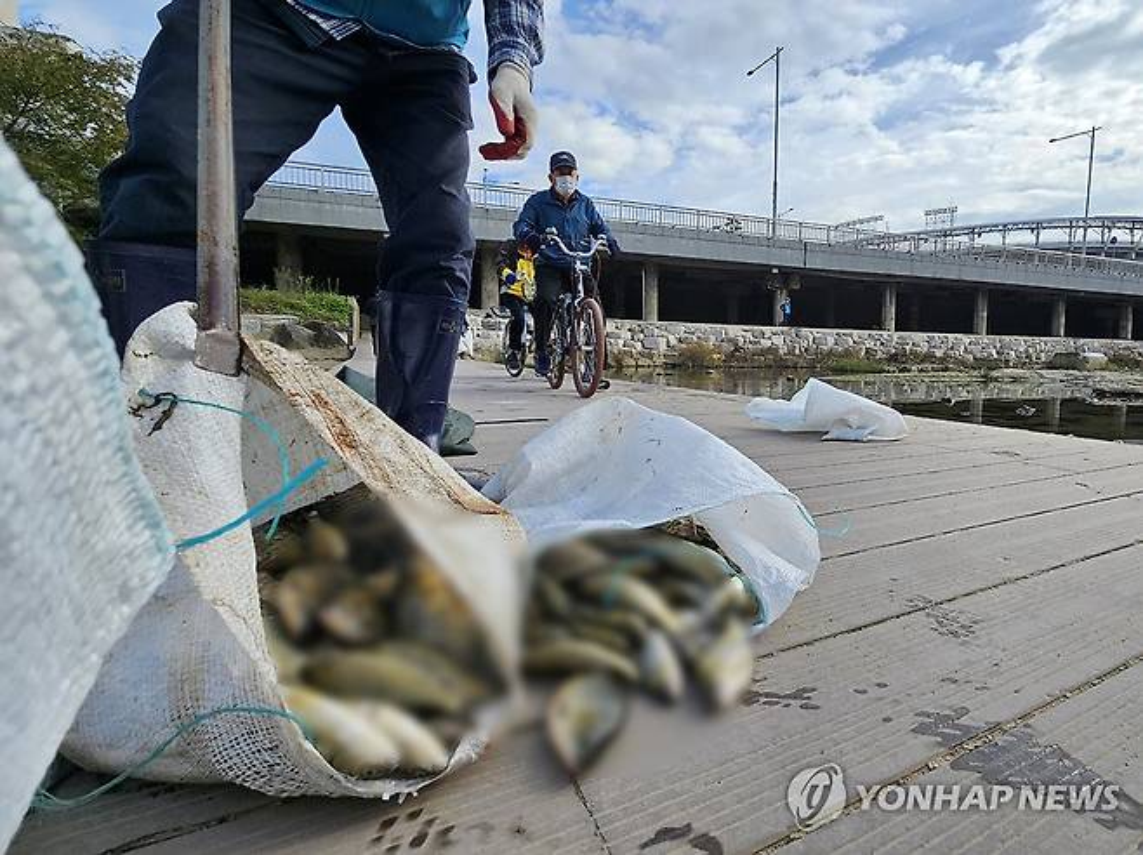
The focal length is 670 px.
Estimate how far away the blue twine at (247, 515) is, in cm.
53.5
